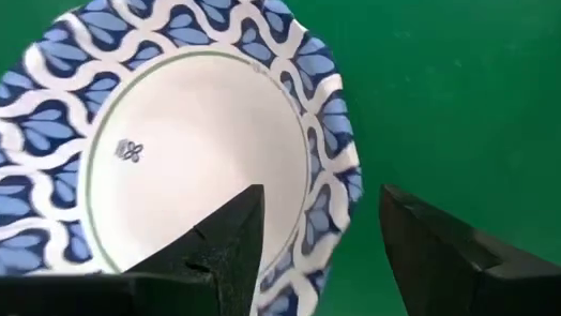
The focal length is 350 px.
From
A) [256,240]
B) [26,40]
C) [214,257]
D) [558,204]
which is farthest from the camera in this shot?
[26,40]

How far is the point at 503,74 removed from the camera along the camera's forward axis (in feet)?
0.494

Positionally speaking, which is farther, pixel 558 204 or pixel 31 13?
pixel 31 13

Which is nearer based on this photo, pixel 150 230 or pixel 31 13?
pixel 150 230

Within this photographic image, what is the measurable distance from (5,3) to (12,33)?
0.022 metres

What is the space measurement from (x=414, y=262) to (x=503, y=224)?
89 mm

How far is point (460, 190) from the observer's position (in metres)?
0.150

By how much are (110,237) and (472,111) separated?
17.2 centimetres

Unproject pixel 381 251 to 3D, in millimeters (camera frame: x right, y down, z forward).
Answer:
(46, 42, 156)

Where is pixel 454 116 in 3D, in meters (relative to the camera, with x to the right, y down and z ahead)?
(0.079, -0.019, 0.154)

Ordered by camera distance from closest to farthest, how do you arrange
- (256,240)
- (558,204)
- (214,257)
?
(214,257)
(256,240)
(558,204)

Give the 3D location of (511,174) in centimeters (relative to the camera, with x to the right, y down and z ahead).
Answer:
(10.0, 0.7, 14.6)

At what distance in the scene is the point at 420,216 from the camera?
3.21 inches

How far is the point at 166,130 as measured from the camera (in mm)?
164

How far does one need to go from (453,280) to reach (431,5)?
0.141 m

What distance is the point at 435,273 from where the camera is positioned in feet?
0.242

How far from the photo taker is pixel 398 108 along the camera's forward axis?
0.526 feet

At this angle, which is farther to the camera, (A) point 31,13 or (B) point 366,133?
(A) point 31,13

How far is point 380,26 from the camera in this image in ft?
0.545

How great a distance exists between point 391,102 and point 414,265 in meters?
0.096

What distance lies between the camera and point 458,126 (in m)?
0.153

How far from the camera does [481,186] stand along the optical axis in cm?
14.8

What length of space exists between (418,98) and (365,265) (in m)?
0.080
